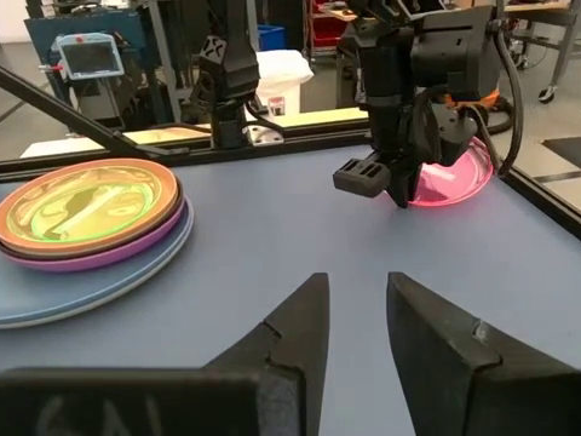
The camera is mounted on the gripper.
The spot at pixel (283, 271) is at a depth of 0.391 meters.
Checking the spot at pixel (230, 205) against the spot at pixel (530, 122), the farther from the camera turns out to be the spot at pixel (530, 122).
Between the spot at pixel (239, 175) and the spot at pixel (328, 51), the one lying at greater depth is the spot at pixel (328, 51).
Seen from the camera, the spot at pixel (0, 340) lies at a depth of 0.342 meters.
